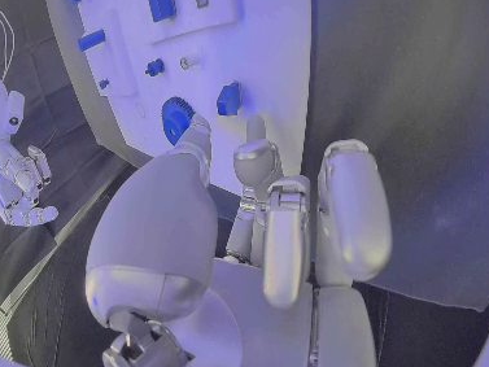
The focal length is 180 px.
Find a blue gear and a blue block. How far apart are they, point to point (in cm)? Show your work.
Blue gear: pixel (178, 114), depth: about 19.5 cm
Blue block: pixel (161, 0), depth: about 11.5 cm
Difference in the image plane: about 6.1 cm
Depth difference = 19.5 - 11.5 = 8.0 cm
Distance = sqrt(difference in the image plane^2 + depth difference^2) = sqrt(6.1^2 + 8.0^2) = 10.1 cm
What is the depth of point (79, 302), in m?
0.60
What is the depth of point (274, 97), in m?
0.13
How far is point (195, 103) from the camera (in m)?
0.19
